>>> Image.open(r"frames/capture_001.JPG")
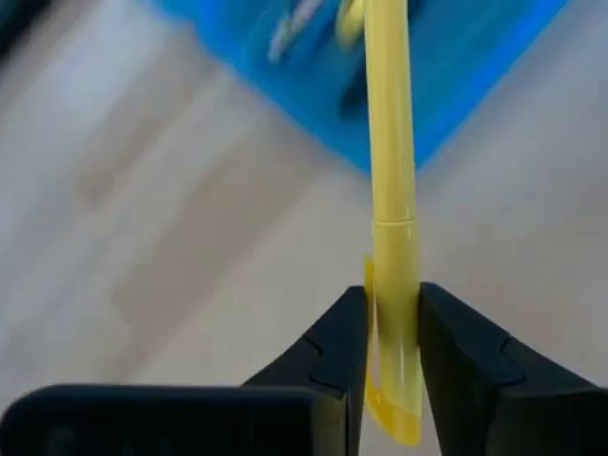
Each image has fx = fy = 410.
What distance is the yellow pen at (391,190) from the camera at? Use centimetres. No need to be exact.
10cm.

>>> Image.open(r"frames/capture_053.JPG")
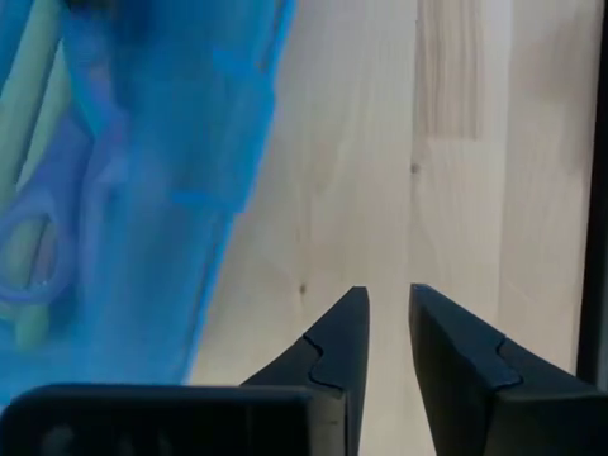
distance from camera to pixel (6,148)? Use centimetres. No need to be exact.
17cm.

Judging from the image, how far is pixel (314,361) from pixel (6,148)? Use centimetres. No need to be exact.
17cm.

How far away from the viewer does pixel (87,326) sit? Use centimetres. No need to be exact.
18cm.

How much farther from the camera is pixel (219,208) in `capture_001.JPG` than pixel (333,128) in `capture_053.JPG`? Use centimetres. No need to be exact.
4cm.

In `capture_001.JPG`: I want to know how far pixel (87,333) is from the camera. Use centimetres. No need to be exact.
24cm.

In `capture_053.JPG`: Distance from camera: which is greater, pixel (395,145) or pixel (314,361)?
Pixel (395,145).

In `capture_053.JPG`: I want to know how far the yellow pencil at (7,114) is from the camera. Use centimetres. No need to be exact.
17cm.

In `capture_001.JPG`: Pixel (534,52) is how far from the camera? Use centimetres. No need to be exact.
18cm.

